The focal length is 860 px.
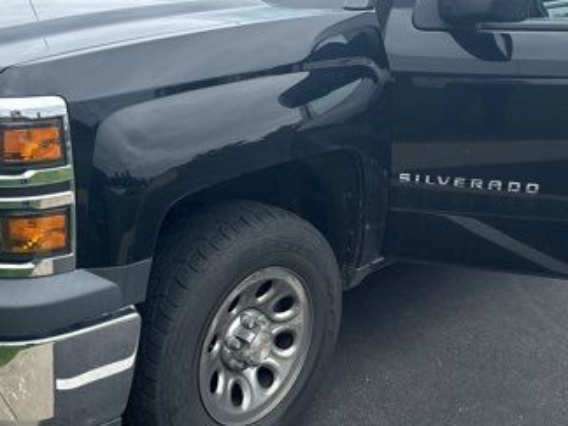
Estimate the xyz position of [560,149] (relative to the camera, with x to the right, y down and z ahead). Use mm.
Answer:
(887, -204, 2833)

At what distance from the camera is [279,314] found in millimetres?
2819

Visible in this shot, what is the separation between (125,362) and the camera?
7.26 ft

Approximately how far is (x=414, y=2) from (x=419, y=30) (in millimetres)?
113

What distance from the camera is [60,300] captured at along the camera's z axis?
2.04 meters

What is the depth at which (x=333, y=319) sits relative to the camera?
2962 millimetres

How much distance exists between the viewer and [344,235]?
3.03 meters

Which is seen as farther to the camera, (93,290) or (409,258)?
(409,258)

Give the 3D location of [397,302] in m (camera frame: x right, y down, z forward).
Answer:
(0.54, 0.43, 4.17)

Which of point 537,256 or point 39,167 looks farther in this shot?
point 537,256

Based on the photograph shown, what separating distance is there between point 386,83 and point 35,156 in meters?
1.33

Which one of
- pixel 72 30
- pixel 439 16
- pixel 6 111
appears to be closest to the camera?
pixel 6 111

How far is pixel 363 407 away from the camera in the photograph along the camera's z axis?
3.24m

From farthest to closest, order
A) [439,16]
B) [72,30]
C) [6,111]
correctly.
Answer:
[439,16] → [72,30] → [6,111]

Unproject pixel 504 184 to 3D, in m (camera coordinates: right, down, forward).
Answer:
(0.73, -0.09, 2.91)

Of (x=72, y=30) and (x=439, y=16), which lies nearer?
(x=72, y=30)

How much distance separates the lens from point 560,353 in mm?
3740

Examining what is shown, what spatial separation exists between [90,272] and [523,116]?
1.50 m

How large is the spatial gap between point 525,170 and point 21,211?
1.67 m

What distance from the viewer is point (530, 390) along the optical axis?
3.42 m

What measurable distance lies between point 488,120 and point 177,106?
3.64 ft

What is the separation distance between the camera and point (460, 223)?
2.99 meters

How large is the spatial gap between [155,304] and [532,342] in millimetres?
2057
